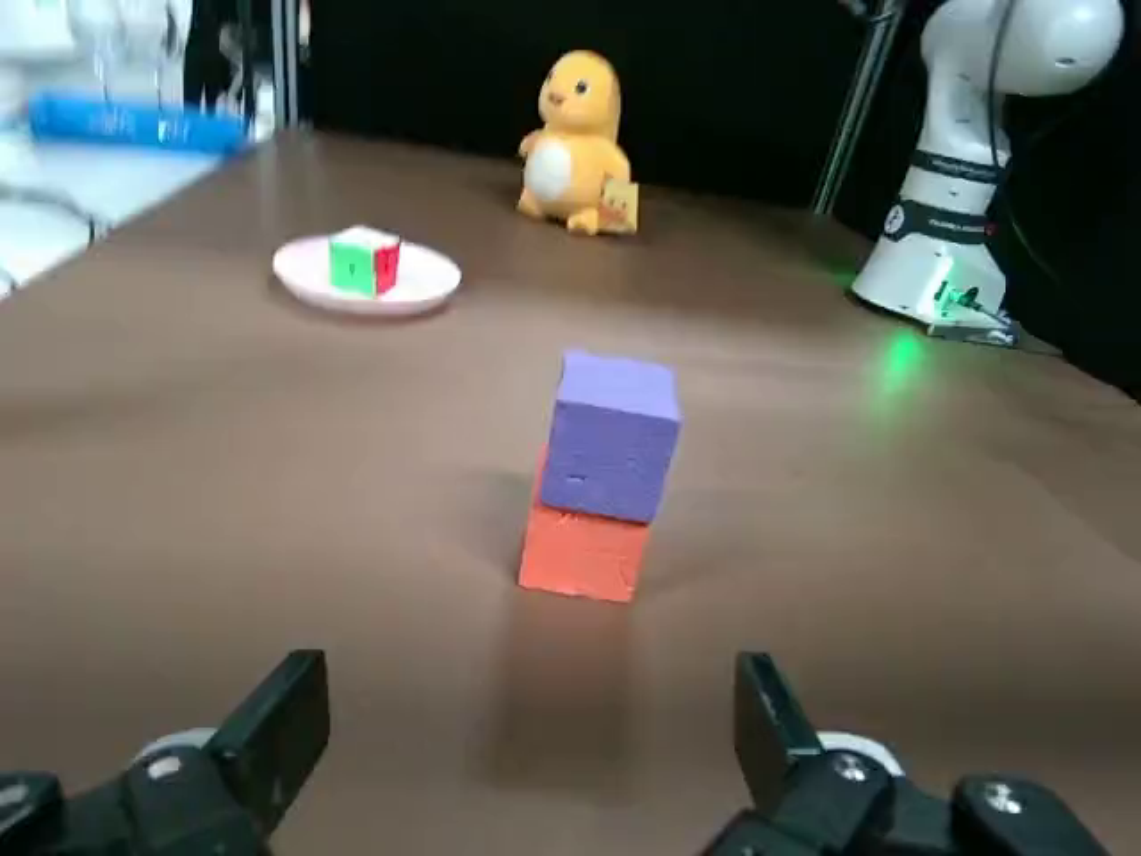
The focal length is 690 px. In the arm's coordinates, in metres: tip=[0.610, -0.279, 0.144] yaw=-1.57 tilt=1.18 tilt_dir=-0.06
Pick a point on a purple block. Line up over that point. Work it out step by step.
Purple block: at (615, 427)
Where the gripper would land: below the image
Error right in the image ≈ 0.031 m
Error up in the image ≈ 0.176 m
Image right, in the arm's axes = (cos(yaw), sin(yaw)) = (cos(-1.57), sin(-1.57)) = (0.001, -1.000)
Image up, in the arm's axes = (-sin(yaw), cos(yaw)) = (1.000, 0.001)
Move = error right × image right + error up × image up = 0.031 × (0.001, -1.000) + 0.176 × (1.000, 0.001) = (0.176, -0.031) m
Goal = tip + move = (0.610, -0.279) + (0.176, -0.031) = (0.786, -0.310) m
Distance to move = √(0.176² + (-0.031)²) = 0.179 m
Lined up to begin with (within 0.02 m)? 0.179 ≥ 0.02, so no
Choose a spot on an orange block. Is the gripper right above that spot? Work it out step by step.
Orange block: at (580, 553)
Where the gripper would land: below the image
Error right in the image ≈ 0.026 m
Error up in the image ≈ 0.179 m
Image right, in the arm's axes = (cos(yaw), sin(yaw)) = (cos(-1.57), sin(-1.57)) = (0.001, -1.000)
Image up, in the arm's axes = (-sin(yaw), cos(yaw)) = (1.000, 0.001)
Move = error right × image right + error up × image up = 0.026 × (0.001, -1.000) + 0.179 × (1.000, 0.001) = (0.179, -0.026) m
Goal = tip + move = (0.610, -0.279) + (0.179, -0.026) = (0.789, -0.305) m
Distance to move = √(0.179² + (-0.026)²) = 0.181 m
Lined up (within 0.02 m)? 0.181 ≥ 0.02, so no
